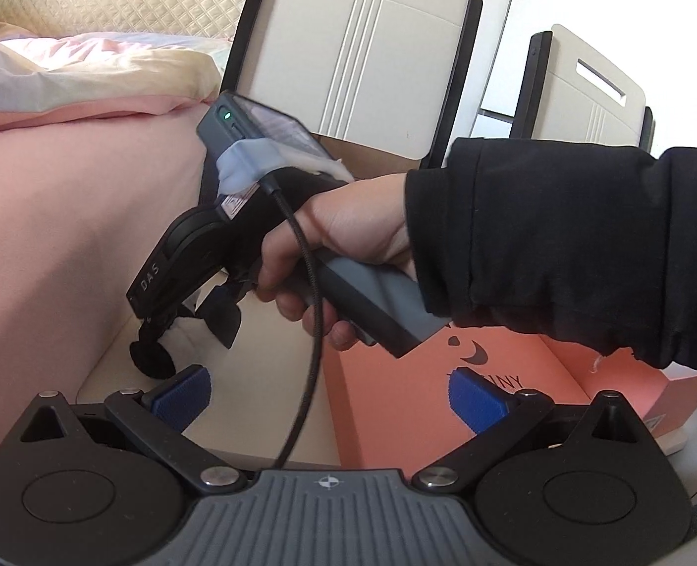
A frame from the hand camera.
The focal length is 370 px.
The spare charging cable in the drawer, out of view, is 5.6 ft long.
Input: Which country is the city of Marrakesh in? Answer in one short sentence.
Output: Marrakesh is in Morocco.
Input: From the orange box @ column 432, row 385, how far is the spot at pixel column 47, row 322, in mm? No need to be exact. Leave out the unit.
Output: 293
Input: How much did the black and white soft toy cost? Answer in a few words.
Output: Can't tell from the photo.
Input: Relative to the camera, is the spot at pixel column 278, row 224 farther off than the orange box @ column 432, row 385?
Output: no
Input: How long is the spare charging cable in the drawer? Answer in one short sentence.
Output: The spare charging cable is 5.6 ft long.
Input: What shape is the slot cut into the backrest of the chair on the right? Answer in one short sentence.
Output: The slot is a long, narrow rectangle.
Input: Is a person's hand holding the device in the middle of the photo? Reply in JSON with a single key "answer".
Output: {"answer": "yes"}
